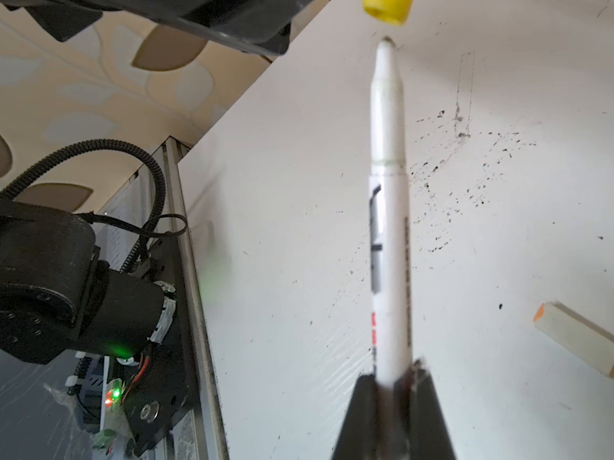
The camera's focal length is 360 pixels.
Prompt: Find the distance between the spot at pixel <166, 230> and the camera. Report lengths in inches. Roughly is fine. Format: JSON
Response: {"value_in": 18}

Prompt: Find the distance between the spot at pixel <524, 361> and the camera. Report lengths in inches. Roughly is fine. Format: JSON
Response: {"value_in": 7}

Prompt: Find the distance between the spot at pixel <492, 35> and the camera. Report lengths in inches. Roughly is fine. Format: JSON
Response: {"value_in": 10}

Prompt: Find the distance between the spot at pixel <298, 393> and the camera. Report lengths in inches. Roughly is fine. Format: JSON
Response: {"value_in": 10}

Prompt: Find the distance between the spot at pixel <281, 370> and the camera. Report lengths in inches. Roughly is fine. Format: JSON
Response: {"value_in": 11}

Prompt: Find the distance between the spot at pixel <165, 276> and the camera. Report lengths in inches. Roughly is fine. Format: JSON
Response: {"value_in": 16}

